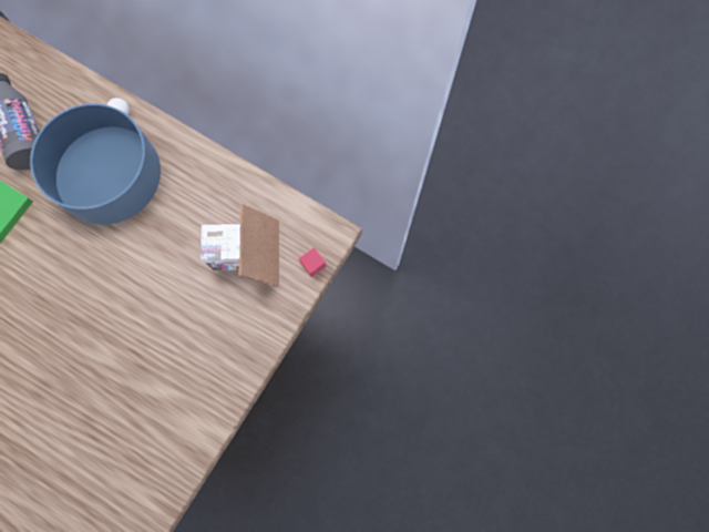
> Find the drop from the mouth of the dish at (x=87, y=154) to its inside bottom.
2.5 inches
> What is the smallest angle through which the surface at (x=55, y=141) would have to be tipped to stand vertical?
0 degrees
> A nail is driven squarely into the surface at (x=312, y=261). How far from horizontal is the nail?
89 degrees
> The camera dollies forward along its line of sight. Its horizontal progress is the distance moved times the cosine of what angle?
76 degrees
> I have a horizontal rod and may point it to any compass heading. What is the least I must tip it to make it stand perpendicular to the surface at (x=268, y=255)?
28 degrees
